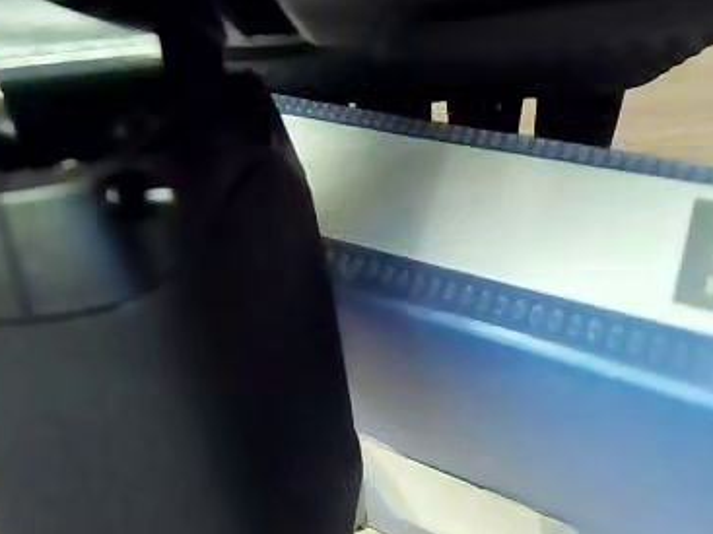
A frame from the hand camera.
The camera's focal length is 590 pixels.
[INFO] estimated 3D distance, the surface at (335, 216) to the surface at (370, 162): 1.1 centimetres
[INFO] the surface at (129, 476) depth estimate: 5.7 centimetres
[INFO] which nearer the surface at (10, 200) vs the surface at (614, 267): the surface at (10, 200)
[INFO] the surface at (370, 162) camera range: 9.0 centimetres
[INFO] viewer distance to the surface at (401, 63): 6.5 centimetres
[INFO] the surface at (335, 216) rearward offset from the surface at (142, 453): 3.0 centimetres
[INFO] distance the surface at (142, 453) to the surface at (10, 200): 2.4 centimetres
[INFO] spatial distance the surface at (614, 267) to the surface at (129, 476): 5.9 centimetres
